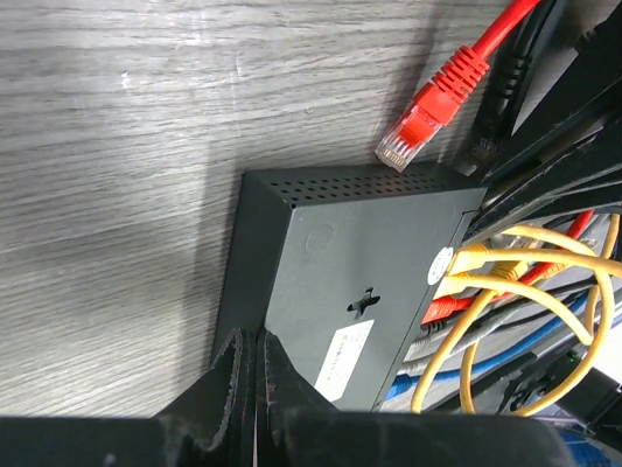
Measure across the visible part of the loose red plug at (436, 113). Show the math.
Physical size: about 1.4 cm
Opposite edges: (416, 97), (448, 122)
Apparent size = sqrt((448 - 416)^2 + (122 - 97)^2) = 41 px
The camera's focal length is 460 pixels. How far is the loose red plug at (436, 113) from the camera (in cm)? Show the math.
Depth = focal length * physical size / apparent size = 460 * 1.4 / 41 = 15.7 cm
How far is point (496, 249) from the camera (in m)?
0.206
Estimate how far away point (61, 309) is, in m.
0.130
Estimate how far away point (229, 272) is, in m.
0.156
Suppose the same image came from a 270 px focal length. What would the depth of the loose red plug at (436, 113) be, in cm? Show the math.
Depth = focal length * physical size / apparent size = 270 * 1.4 / 41 = 9.2 cm
